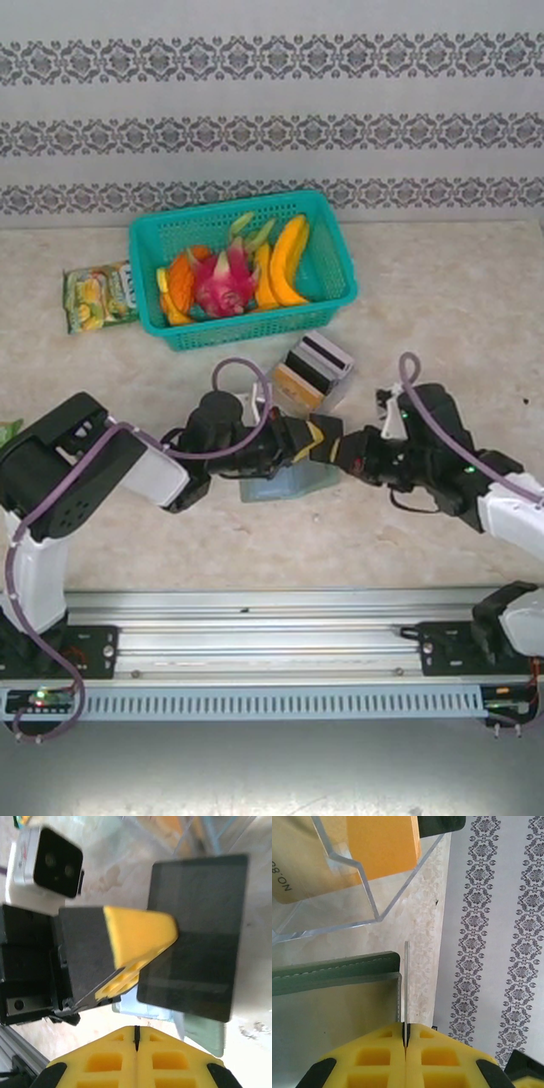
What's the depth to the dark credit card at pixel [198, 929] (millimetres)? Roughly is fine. 117mm
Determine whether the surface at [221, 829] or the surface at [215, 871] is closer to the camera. the surface at [215, 871]
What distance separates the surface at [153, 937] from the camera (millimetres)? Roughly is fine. 118mm
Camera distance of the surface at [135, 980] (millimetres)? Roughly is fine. 147mm
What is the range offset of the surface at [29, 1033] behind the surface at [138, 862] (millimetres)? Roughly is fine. 223mm
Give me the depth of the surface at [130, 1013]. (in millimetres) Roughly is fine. 236mm
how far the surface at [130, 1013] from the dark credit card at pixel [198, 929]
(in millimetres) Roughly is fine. 147mm
